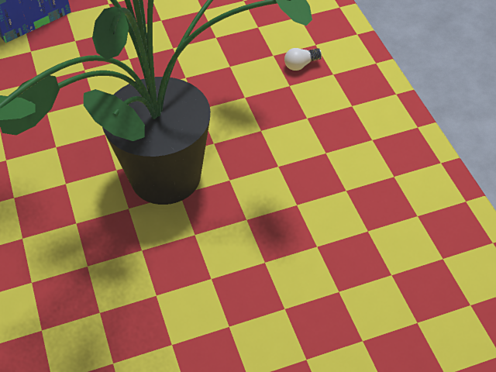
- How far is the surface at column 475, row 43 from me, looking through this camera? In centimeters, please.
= 172.9
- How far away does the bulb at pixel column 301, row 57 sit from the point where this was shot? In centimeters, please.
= 79.9
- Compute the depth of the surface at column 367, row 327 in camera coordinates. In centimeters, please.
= 63.4
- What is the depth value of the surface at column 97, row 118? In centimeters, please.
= 59.6
